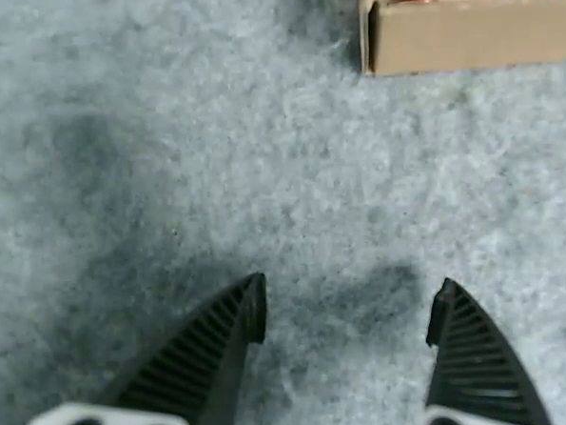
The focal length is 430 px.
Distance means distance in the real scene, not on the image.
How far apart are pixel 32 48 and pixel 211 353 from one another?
0.135 metres

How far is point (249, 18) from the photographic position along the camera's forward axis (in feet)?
0.484

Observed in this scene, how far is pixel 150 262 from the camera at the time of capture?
14.1cm

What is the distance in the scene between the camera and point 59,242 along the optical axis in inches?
5.82

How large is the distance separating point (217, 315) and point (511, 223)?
0.087m

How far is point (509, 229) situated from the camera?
0.405ft

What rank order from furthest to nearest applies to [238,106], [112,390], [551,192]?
[238,106] → [551,192] → [112,390]

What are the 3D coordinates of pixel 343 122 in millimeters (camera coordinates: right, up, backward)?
(19, 29, -136)

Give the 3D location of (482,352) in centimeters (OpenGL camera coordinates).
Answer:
(4.2, -2.9, -8.9)

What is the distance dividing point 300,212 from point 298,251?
0.012 m

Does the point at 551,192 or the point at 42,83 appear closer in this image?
the point at 551,192

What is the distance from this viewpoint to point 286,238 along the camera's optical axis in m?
0.134

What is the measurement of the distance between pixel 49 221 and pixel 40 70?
5.6cm

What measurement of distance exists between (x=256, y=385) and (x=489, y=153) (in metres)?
0.098

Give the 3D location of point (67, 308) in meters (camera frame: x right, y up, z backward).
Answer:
(-0.070, -0.031, -0.144)

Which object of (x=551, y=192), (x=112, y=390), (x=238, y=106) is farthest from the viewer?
(x=238, y=106)

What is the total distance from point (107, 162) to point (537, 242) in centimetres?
13.9

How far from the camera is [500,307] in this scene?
4.76 inches

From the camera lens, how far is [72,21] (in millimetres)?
159

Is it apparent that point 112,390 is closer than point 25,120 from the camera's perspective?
Yes

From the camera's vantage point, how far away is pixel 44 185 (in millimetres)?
152

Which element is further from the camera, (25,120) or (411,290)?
(25,120)

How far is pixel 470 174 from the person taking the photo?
12.7 centimetres
